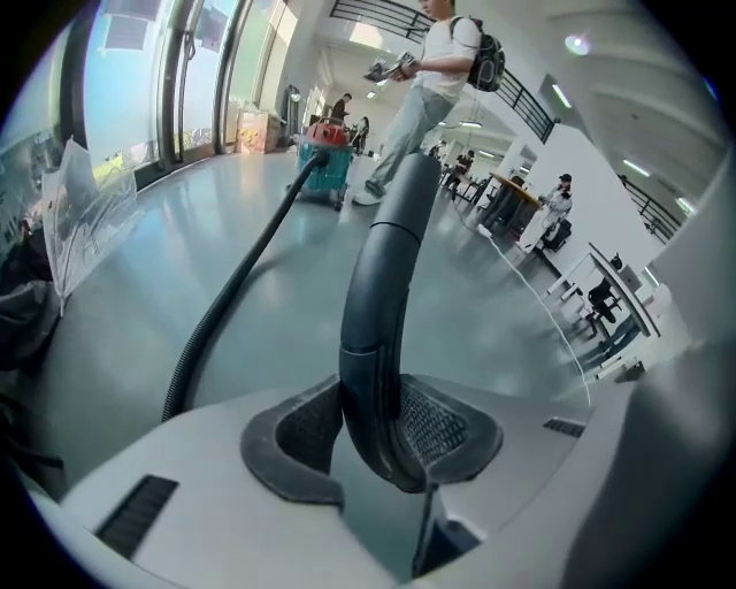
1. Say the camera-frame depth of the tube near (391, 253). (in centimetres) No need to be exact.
~10 centimetres
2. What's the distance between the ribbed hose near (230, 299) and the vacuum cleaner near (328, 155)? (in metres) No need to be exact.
~0.80 metres
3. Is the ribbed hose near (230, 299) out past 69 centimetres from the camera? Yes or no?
No
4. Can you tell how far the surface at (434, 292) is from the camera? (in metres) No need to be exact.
~0.74 metres
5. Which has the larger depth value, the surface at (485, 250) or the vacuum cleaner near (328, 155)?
The surface at (485, 250)
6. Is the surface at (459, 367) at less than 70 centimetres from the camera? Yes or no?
Yes
